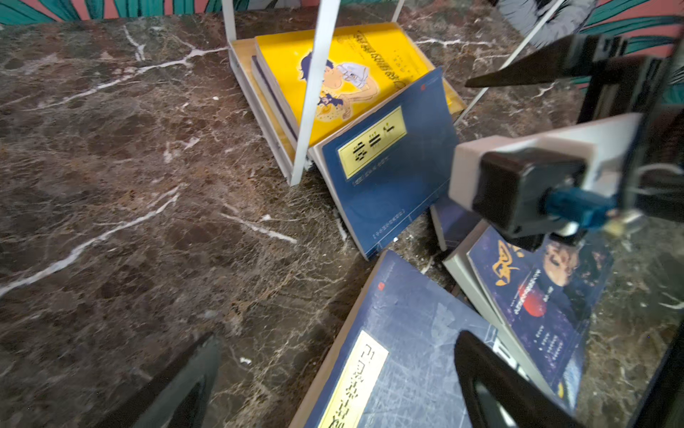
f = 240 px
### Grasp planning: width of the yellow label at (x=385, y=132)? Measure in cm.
About 2.8 centimeters.

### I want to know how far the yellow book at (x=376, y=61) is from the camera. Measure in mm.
The yellow book at (x=376, y=61) sits about 310 millimeters away.

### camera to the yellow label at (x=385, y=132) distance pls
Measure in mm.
Looks like 252 millimeters.

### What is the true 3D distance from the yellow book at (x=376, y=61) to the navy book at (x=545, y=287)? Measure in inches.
Close to 12.4 inches.

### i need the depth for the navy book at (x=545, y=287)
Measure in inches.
I'd estimate 10.3 inches.

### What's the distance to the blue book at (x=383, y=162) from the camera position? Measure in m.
Roughly 0.257 meters.

